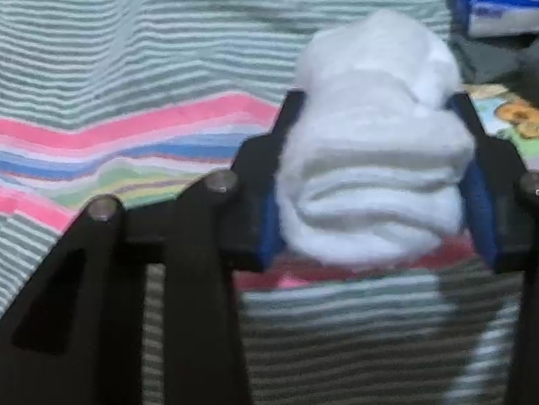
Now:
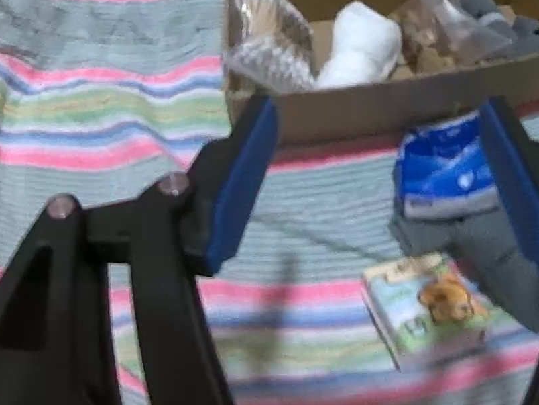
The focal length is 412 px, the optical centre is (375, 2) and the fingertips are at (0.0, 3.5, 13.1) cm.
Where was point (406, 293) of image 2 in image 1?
[483, 109]
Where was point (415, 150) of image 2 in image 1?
out of view
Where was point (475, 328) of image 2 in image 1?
out of view
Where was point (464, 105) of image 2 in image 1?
out of view
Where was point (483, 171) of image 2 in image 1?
out of view
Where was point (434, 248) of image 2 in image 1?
[499, 77]
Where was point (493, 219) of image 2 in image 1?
out of view
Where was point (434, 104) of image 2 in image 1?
out of view
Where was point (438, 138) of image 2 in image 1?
out of view
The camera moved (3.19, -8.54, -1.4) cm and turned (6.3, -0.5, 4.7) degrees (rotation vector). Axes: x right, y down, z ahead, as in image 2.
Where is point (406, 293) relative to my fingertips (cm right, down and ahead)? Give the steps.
In image 1: (483, 109)
Lens distortion: too large to triangulate
Depth ≈ 16.3 cm
Right of the camera ≈ 1.5 cm
Down from the camera ≈ 14.1 cm
Offset = (right, down, depth) - fingertips = (1.5, 14.1, 16.3) - (0.0, 3.5, 13.1) = (1.5, 10.6, 3.2) cm
If I closed now, would that point be between the fingertips? no
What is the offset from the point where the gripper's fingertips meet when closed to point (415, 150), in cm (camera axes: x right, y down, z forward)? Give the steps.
In image 1: out of view, so can't triangulate
Depth ≈ 23.5 cm
Right of the camera ≈ 2.4 cm
Down from the camera ≈ 8.8 cm
Offset = (right, down, depth) - fingertips = (2.4, 8.8, 23.5) - (0.0, 3.5, 13.1) = (2.4, 5.3, 10.4) cm
If I closed now, would that point be between the fingertips? no
